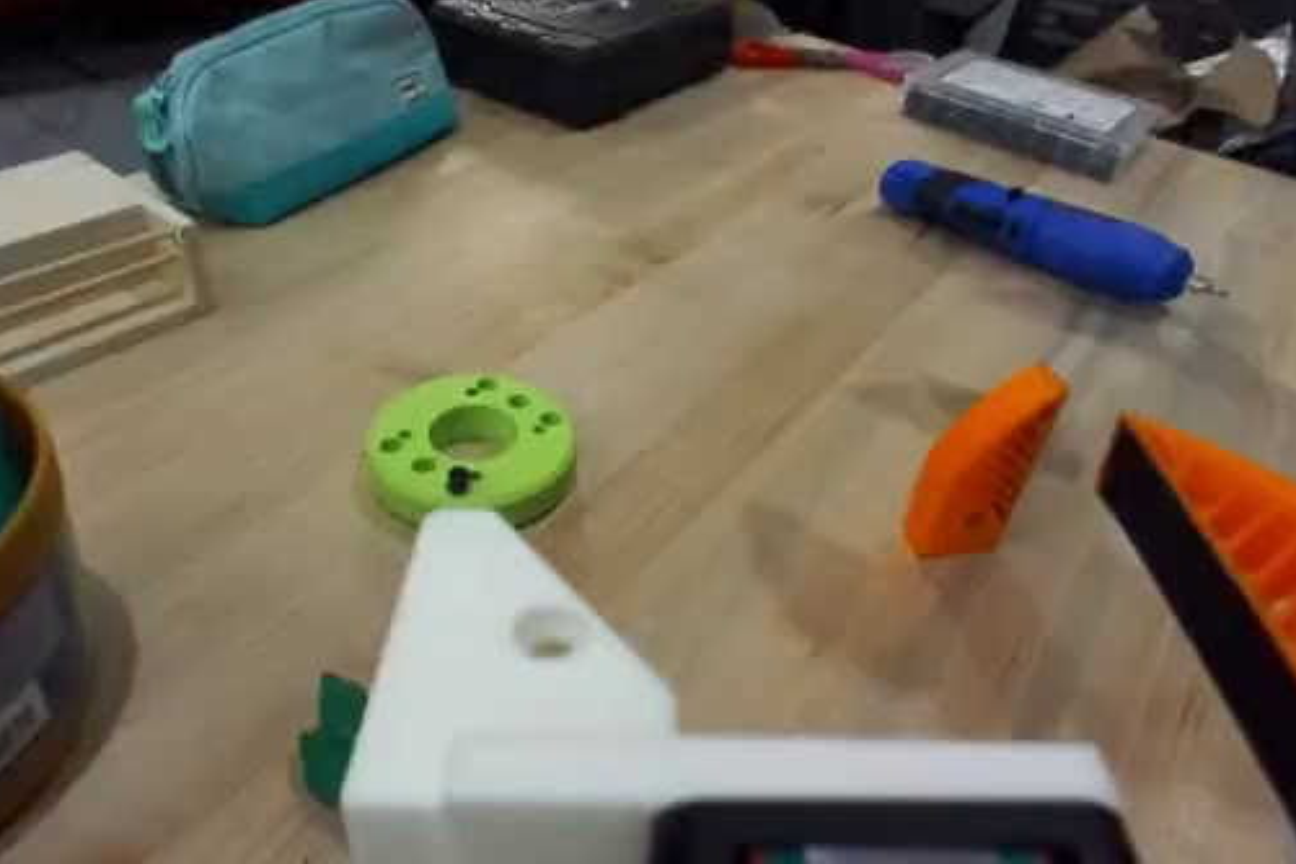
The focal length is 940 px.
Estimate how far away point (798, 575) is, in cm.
38.6
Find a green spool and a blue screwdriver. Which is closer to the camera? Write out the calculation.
Green spool: pixel (469, 441), depth ≈ 42.6 cm
Blue screwdriver: pixel (1098, 252), depth ≈ 58.2 cm
Comparison: 42.6 < 58.2
Closer: green spool
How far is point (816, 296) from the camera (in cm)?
56.7
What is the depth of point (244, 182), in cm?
54.8
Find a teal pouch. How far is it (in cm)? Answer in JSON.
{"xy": [309, 97], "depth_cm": 58.0}
